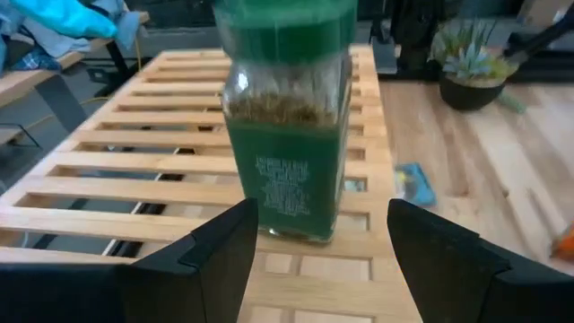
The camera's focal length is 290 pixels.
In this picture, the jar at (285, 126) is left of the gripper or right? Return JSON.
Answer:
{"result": "left"}
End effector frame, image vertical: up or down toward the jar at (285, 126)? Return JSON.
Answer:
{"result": "up"}
